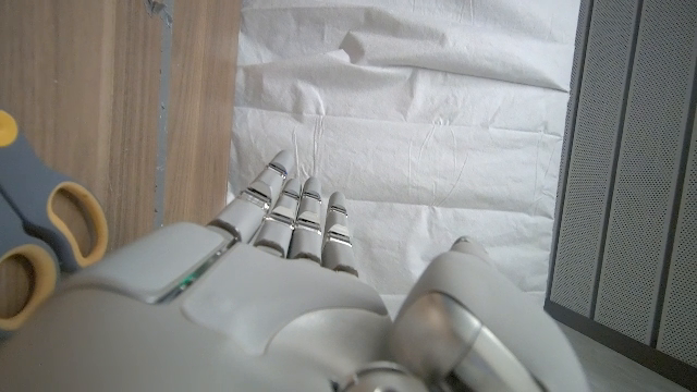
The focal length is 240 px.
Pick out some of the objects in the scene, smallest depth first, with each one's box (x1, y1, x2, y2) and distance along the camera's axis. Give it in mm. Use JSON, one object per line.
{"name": "white fabric sheet", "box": [230, 0, 578, 305], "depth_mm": 609}
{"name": "black perforated metal panel", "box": [550, 0, 638, 317], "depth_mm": 1152}

